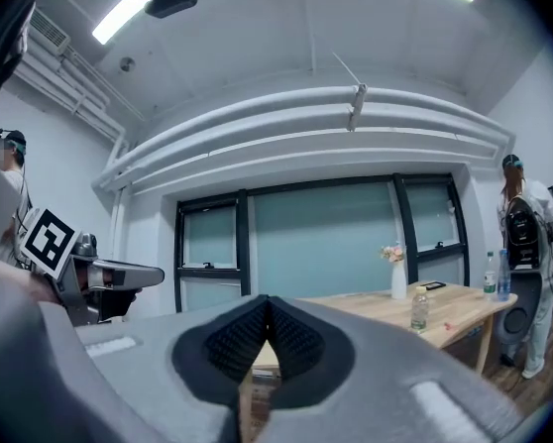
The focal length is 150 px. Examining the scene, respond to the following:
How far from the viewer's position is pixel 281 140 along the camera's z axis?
121.3cm

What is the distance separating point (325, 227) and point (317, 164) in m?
0.617

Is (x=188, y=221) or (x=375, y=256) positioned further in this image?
(x=188, y=221)

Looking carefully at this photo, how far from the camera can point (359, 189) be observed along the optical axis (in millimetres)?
1531

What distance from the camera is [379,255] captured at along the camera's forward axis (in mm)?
1379

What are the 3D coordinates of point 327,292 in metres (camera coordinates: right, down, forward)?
(0.507, 0.691, 1.371)

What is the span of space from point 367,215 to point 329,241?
1.606 ft

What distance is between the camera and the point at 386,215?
1.444 m

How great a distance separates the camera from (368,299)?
2.787 feet

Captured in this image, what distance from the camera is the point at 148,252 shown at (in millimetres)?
1375

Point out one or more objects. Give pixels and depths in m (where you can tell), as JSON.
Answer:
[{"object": "bottle", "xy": [419, 310]}, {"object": "backpack", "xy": [523, 255]}, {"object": "vase", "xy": [398, 270], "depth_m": 0.791}]

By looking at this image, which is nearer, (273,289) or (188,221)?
(273,289)

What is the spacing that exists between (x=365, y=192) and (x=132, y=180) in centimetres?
270.6

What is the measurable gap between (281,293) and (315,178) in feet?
3.976

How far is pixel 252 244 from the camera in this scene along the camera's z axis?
1.549 m

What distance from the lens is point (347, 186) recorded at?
61.12 inches

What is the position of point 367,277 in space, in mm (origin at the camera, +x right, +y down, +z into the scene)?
(908, 552, 1352)
